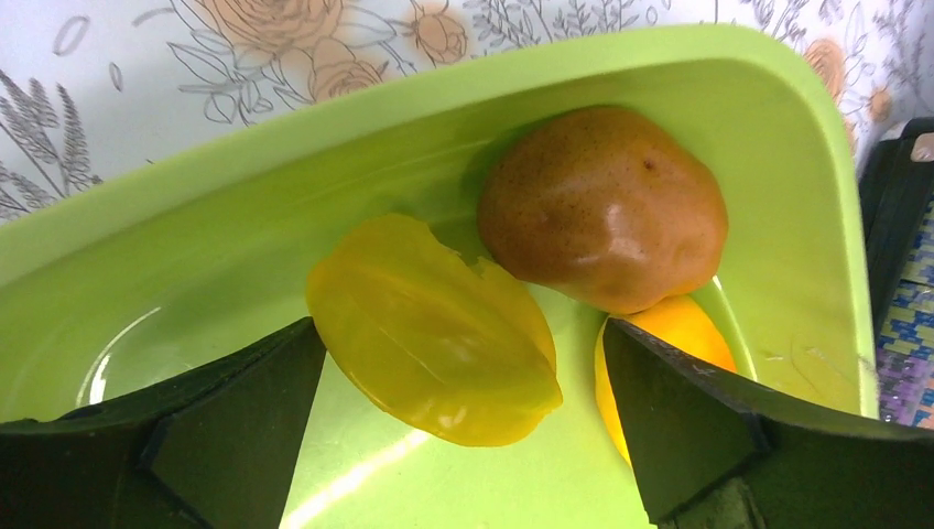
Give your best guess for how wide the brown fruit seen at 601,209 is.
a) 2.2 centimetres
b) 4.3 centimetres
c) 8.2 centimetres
c) 8.2 centimetres

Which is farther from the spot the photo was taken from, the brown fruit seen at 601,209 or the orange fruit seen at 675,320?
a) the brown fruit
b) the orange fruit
b) the orange fruit

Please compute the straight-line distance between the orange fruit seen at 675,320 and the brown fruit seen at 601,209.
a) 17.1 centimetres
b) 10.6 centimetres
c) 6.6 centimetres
c) 6.6 centimetres

